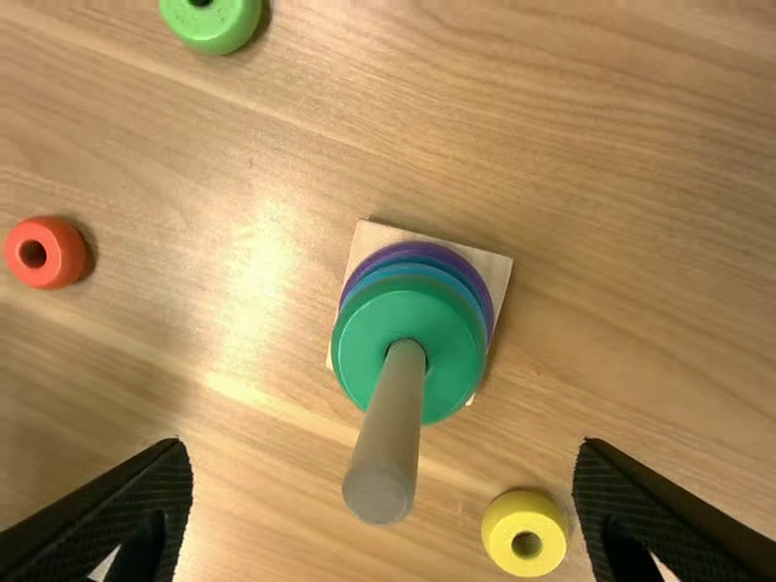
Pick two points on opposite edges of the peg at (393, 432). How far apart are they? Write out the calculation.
Physical span ≈ 1.3 cm
Opposite edges: (362, 427), (419, 436)
Span in the image = sqrt((419 - 362)^2 + (436 - 427)^2) = 58 px
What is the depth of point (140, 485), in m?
0.08
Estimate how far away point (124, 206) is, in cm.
27.9
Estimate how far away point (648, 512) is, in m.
0.07
